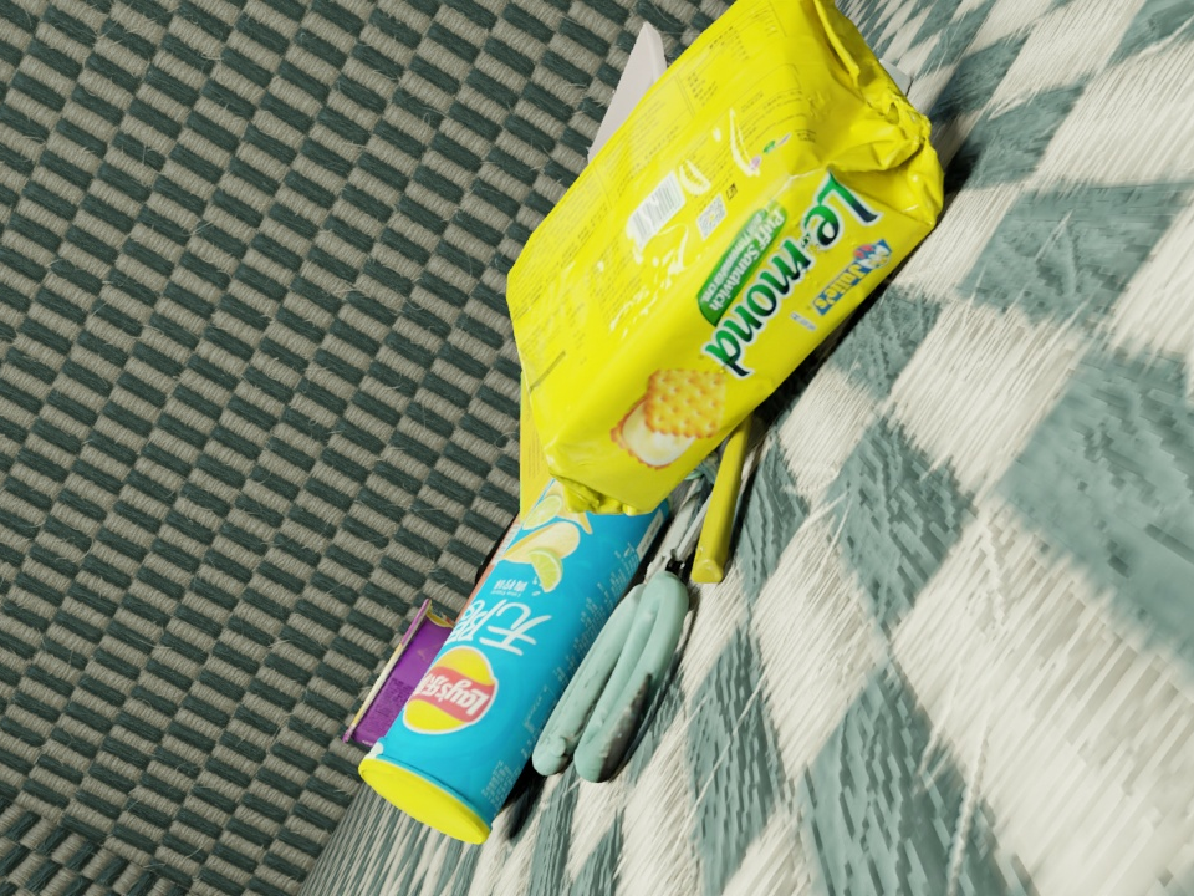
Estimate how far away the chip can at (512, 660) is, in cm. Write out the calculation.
Edges: (666, 499), (470, 843)
True size across the line of sight ≈ 20.9 cm
Size in pixels = √((666 − 470)² + (843 − 499)²) = 396 px
Focal length ≈ 1140 px
Distance = focal length × true size / size in pixels = 1140 × 20.9 / 396 = 60.2 cm
